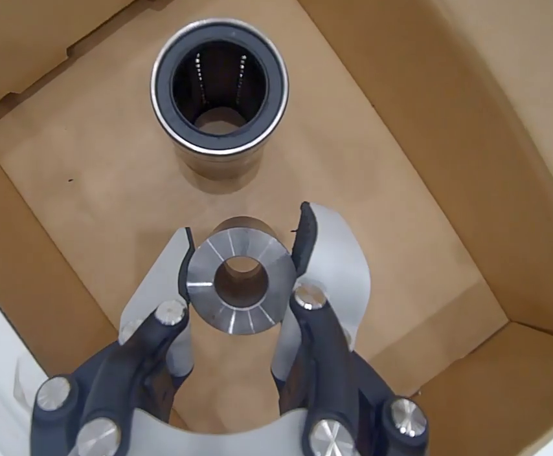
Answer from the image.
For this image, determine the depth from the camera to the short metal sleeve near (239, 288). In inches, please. Roughly 4.5in.
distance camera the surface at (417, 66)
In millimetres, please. It's 139mm away.
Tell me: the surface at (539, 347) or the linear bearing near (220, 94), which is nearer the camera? I'd say the linear bearing near (220, 94).
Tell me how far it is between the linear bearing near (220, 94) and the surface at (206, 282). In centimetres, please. Looks like 9.7cm.
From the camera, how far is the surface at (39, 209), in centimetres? The surface at (39, 209) sits about 16.2cm away.
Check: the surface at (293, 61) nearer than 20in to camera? Yes.
